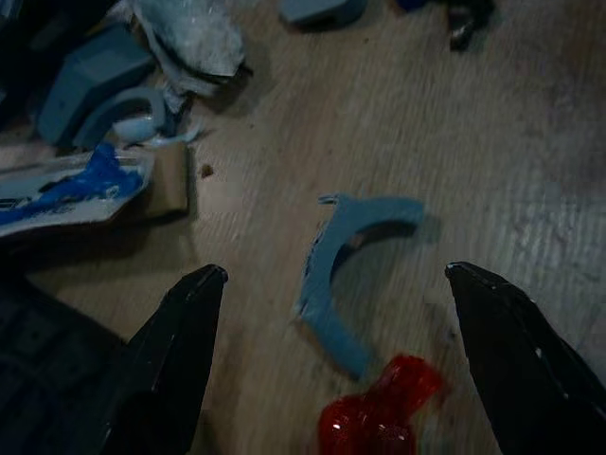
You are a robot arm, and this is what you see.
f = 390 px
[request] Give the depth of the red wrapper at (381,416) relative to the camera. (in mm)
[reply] About 130 mm from the camera.
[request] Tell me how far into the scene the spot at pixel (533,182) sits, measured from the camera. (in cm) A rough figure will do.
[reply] Depth: 14 cm.
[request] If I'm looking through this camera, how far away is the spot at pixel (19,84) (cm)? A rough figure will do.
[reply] 21 cm from the camera.
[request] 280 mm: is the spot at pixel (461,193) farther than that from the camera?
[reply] no
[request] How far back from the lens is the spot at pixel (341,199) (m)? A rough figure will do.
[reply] 0.15 m or so.
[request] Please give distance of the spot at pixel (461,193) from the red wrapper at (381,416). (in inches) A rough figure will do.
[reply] 3 in or so.
